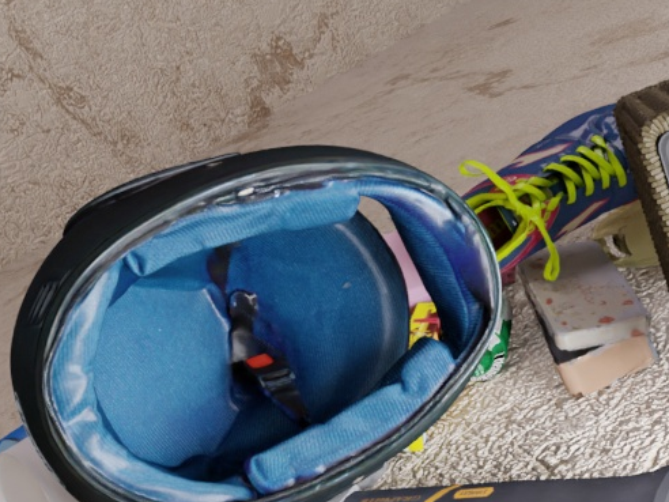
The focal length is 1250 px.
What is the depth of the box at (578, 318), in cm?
99.1
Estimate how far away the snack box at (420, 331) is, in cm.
99.7
